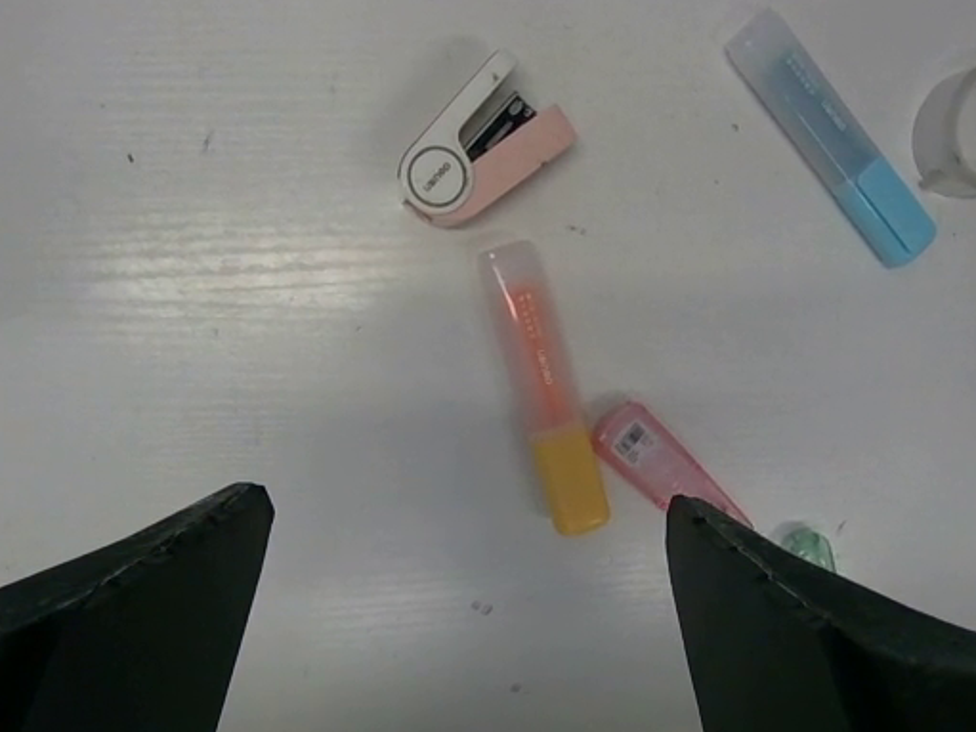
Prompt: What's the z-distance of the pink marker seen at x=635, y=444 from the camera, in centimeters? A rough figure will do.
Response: ~30 centimeters

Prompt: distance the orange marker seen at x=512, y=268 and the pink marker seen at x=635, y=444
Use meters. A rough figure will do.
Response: ~0.08 meters

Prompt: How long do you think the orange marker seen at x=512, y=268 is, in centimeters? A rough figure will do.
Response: ~12 centimeters

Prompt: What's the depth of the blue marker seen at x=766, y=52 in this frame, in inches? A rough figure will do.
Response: ~11 inches

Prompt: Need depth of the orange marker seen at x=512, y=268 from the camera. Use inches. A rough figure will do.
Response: ~11 inches

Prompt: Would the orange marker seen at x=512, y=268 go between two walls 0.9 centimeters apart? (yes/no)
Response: no

